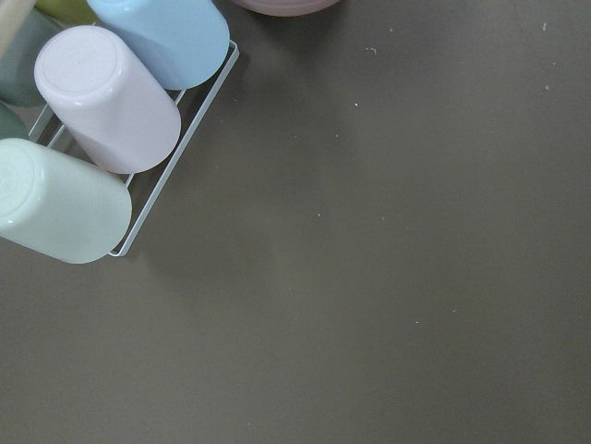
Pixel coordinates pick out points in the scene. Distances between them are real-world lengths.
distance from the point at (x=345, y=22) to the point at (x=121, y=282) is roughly 32.2cm
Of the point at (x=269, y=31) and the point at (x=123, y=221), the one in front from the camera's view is the point at (x=123, y=221).
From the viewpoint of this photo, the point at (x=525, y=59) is 40.2cm away.
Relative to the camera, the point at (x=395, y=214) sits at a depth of 39.9cm.
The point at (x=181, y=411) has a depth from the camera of 39.5cm.
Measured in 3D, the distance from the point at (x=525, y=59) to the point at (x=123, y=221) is 38.4cm.
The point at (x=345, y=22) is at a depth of 40.6cm.
